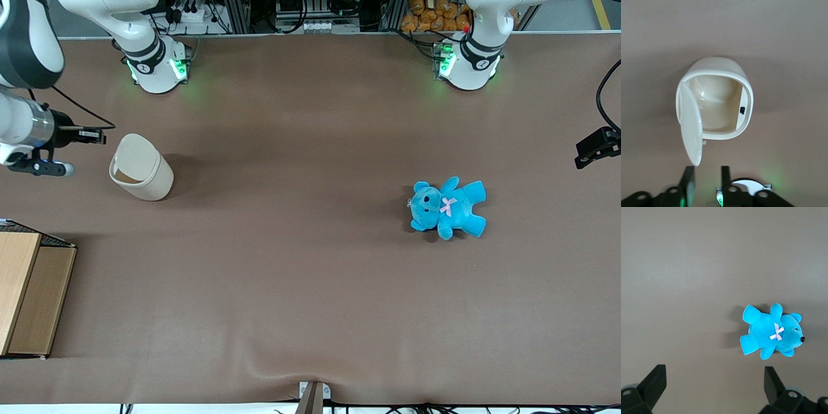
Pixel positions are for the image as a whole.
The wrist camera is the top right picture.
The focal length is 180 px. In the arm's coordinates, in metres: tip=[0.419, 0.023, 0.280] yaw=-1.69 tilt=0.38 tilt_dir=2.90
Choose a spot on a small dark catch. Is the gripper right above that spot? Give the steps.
Small dark catch: at (742, 110)
Spot straight below the gripper: (721, 73)
Offset right in the image: about 0.040 m
Offset up in the image: about -0.028 m
Image right, in the arm's axes = (cos(yaw), sin(yaw)) = (cos(-1.69), sin(-1.69)) = (-0.119, -0.993)
Image up, in the arm's axes = (-sin(yaw), cos(yaw)) = (0.993, -0.119)
Move = offset right * image right + offset up * image up = 0.040 * (-0.119, -0.993) + (-0.028) * (0.993, -0.119) = (-0.033, -0.036) m
Target = tip + move = (0.419, 0.023) + (-0.033, -0.036) = (0.386, -0.013) m
Length of the move = sqrt((-0.033)^2 + (-0.036)^2) = 0.049 m
Lined up (within 0.02 m)? 0.049 >= 0.02, so no
